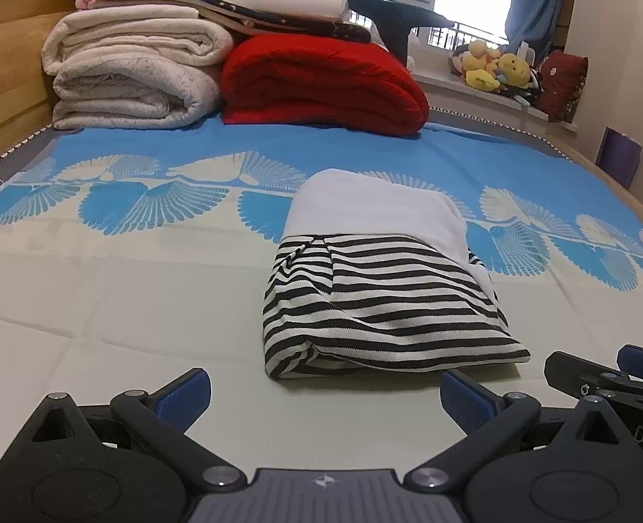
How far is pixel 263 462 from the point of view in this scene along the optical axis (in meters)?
0.25

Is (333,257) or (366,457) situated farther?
(333,257)

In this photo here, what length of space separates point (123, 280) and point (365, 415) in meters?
0.32

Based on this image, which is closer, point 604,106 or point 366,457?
point 366,457

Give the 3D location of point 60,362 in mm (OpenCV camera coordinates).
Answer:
(-270, 98, 283)

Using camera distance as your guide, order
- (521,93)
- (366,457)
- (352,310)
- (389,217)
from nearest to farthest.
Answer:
(366,457) < (352,310) < (389,217) < (521,93)

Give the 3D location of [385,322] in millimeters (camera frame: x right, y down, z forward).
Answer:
(57, 54, 310)

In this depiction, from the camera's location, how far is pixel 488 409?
9.3cm

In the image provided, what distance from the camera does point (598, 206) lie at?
2.786 ft

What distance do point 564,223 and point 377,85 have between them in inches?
22.98

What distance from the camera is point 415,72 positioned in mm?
1334

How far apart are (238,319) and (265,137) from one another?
590 millimetres

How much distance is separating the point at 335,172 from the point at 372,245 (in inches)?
5.98

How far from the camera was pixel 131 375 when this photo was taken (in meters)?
0.29

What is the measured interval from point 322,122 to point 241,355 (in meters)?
0.80

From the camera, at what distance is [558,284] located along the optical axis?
485mm

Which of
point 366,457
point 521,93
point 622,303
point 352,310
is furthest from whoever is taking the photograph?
point 521,93

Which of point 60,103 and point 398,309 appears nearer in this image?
point 398,309

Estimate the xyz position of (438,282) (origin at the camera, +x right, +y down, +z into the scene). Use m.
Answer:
(0.116, 0.020, 0.341)

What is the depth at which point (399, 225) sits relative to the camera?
1.291 ft

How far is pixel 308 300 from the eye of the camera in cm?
30.0

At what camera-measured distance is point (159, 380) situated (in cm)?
29.1

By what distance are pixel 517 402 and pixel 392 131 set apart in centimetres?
98.8
